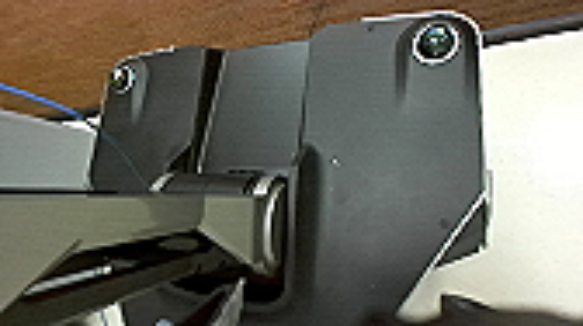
the spot at pixel column 234, row 140 observed depth = 20.9 inches
the spot at pixel column 262, row 91 z distance from camera = 21.0 inches
range to the spot at pixel column 459, row 43 = 16.1 inches
distance from camera to the spot at pixel column 116, row 275 = 8.5 inches
camera proximity the spot at pixel column 327, row 157 vs the spot at pixel column 140, row 32 = The spot at pixel column 327, row 157
